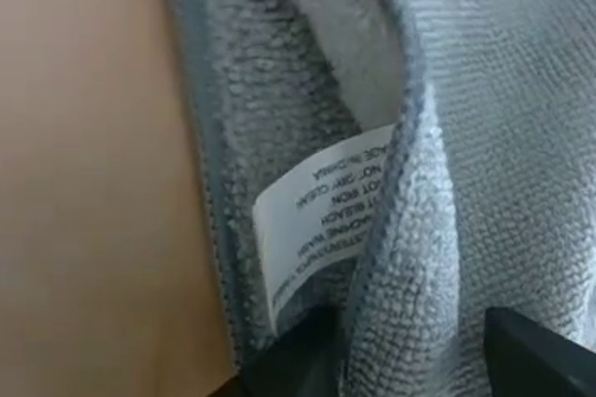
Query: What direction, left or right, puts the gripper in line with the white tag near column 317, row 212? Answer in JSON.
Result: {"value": "left"}
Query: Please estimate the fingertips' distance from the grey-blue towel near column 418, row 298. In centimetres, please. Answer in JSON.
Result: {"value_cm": 1.7}
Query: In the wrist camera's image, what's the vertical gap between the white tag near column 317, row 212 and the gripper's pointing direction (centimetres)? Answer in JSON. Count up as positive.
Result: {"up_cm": 2.6}
